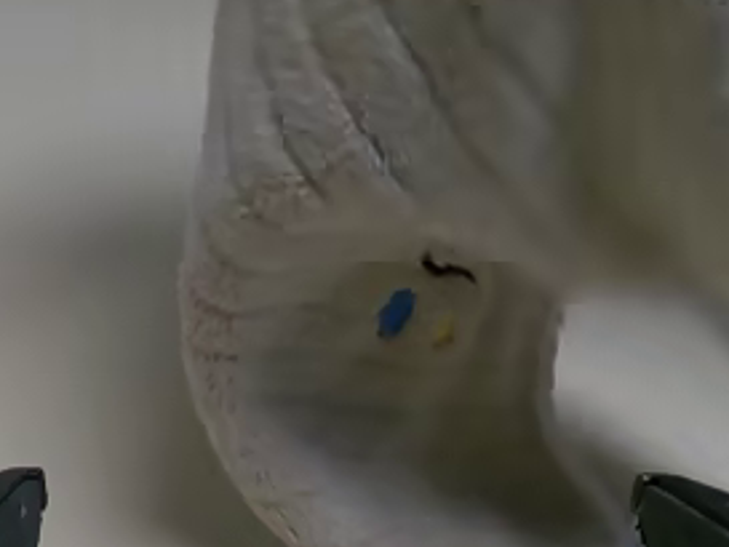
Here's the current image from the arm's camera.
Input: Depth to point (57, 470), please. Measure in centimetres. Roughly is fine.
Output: 31 centimetres.
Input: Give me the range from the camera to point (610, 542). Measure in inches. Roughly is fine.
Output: Its depth is about 11 inches.
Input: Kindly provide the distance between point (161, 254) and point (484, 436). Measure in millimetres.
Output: I'd say 204 millimetres.
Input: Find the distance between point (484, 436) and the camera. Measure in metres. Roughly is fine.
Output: 0.29 metres.
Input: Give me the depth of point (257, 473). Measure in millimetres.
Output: The camera is 234 millimetres from point (257, 473).
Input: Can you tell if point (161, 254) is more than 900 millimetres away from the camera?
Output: no
